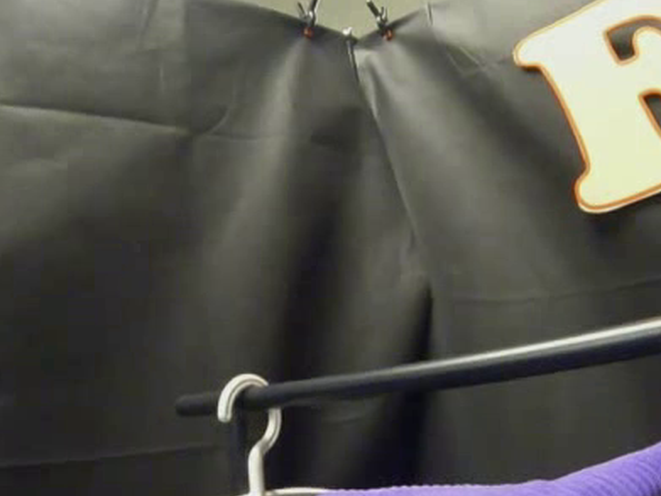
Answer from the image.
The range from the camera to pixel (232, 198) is 57.6 cm.
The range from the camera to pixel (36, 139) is 45.9 cm.
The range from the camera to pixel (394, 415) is 59.6 cm.
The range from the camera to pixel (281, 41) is 78.5 cm.
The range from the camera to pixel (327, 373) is 54.9 cm.
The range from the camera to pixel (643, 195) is 53.4 cm.
